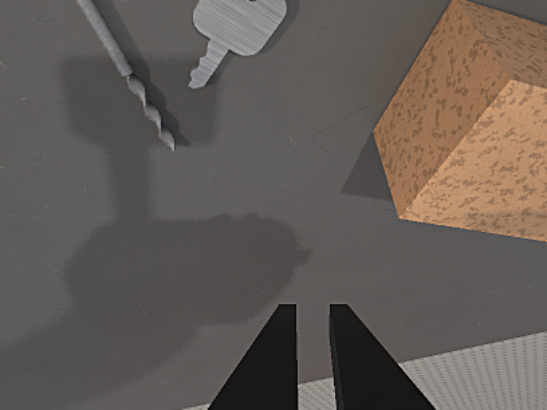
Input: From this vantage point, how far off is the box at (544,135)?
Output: roughly 12.1 centimetres
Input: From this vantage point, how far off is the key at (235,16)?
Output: roughly 13.4 centimetres
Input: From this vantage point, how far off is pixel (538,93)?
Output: roughly 11.0 centimetres
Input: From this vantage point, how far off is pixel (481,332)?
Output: roughly 33.8 centimetres
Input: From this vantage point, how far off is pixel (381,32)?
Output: roughly 14.4 centimetres
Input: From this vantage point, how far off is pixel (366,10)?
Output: roughly 13.8 centimetres
